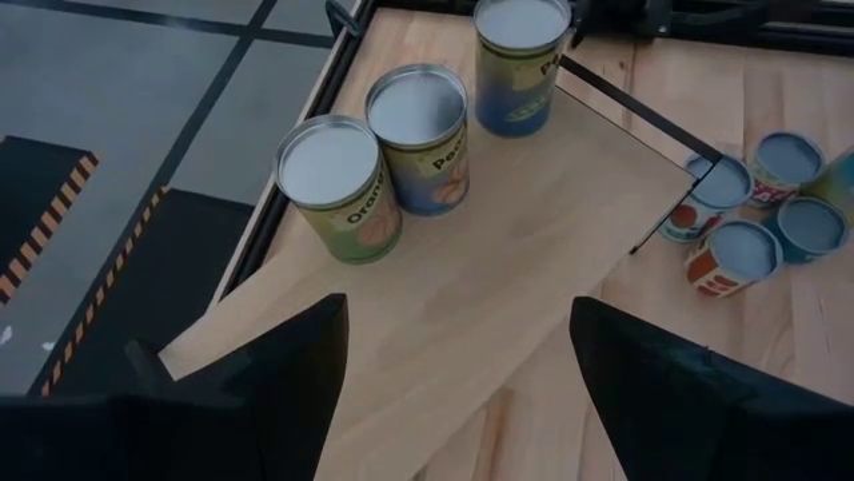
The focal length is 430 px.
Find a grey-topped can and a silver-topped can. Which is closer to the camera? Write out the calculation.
Grey-topped can: pixel (807, 225), depth ≈ 44.1 cm
Silver-topped can: pixel (416, 104), depth ≈ 28.0 cm
Depths: 28.0 < 44.1
Closer to the camera: silver-topped can
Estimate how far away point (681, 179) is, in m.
0.344
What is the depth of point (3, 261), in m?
1.499
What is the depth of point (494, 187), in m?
0.357
